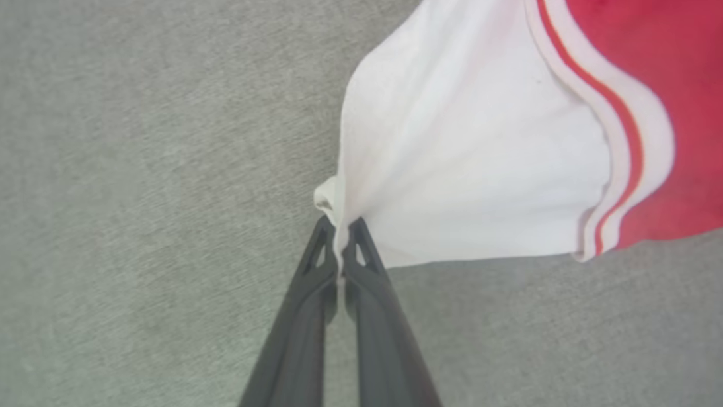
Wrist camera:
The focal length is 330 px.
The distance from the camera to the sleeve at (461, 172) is 12.9 cm.
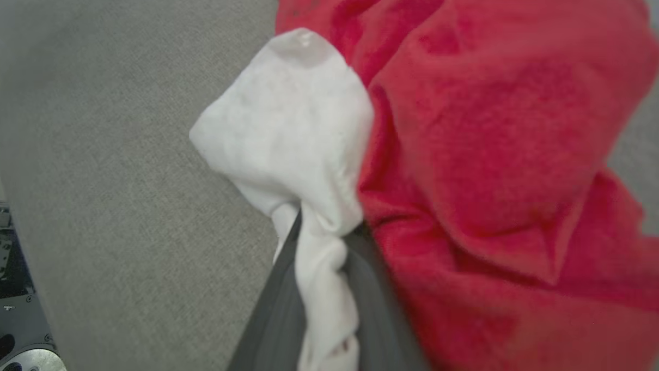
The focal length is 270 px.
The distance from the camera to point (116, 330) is 11.2 cm.
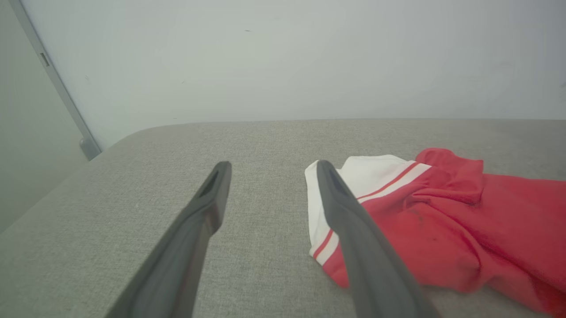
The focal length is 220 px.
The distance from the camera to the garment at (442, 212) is 16.9 cm.
